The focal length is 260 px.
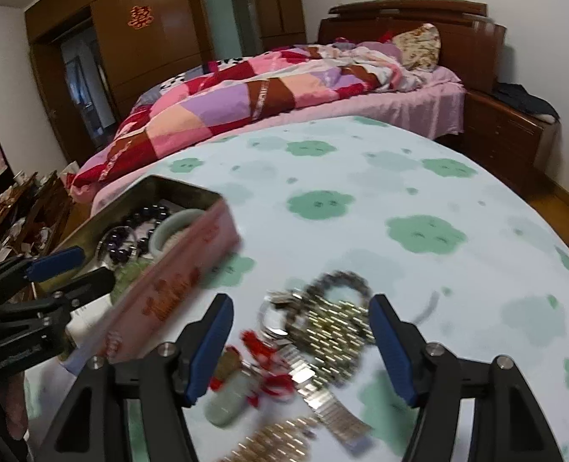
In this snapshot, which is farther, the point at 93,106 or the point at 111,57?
the point at 93,106

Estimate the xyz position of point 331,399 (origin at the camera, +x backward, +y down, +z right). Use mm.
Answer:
(-124, 97, 26)

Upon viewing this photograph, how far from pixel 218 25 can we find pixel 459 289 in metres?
4.236

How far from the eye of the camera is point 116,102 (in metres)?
2.394

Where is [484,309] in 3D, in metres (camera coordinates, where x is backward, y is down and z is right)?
(-0.137, 0.056, 0.142)

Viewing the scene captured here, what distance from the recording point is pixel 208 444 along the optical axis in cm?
11.2

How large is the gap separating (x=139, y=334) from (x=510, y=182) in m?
1.617

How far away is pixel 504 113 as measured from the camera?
86.0 centimetres

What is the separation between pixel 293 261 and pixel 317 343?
79 millimetres

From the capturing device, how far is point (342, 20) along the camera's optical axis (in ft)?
6.087

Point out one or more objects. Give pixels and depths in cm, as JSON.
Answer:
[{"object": "red-corded pendant", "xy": [229, 404], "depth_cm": 12.6}, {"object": "open metal tin", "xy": [170, 295], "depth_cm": 18.4}]

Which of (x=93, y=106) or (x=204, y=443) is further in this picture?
(x=93, y=106)

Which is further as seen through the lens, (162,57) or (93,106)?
(93,106)

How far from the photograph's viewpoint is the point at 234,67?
42.03 inches

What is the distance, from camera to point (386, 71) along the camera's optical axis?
101.1 cm

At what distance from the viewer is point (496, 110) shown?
90.1 cm

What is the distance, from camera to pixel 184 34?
226.1 cm

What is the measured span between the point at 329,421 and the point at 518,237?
220 millimetres
